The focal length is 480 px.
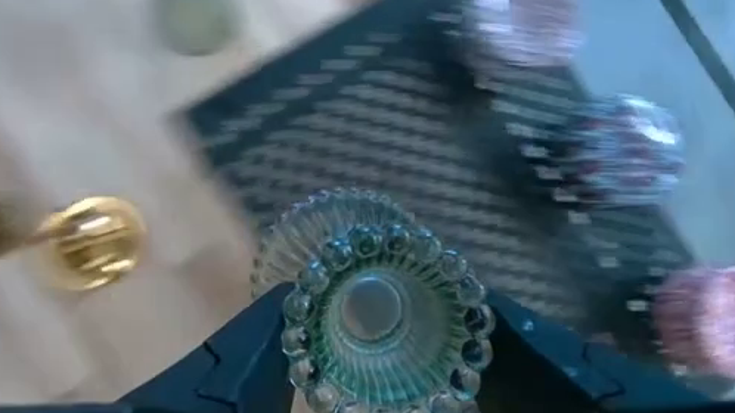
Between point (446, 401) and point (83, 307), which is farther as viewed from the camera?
point (83, 307)

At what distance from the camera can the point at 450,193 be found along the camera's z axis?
10.85 inches

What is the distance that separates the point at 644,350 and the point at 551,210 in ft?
0.33

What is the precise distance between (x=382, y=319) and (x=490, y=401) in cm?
2.5

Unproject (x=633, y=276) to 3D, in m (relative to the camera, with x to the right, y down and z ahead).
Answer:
(0.161, 0.043, 0.297)

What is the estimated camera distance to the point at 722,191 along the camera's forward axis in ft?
5.16

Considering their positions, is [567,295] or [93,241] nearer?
[567,295]

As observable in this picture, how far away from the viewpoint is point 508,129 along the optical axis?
0.29 metres

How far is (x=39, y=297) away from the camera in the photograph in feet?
1.10

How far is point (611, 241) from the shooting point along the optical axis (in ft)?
0.97

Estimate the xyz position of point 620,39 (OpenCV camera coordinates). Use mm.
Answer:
(797, -528, 1560)

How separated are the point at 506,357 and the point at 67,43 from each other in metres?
0.41

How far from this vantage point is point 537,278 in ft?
0.93

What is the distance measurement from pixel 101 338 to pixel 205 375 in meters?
0.34

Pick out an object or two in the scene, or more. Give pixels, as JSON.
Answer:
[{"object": "ribbed pale-green glass holder", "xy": [375, 328]}]

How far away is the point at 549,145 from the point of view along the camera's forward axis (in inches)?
11.59

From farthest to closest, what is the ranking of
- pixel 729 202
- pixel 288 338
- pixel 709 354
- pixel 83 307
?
pixel 729 202 > pixel 83 307 > pixel 709 354 > pixel 288 338

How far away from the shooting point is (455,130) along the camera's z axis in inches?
11.05
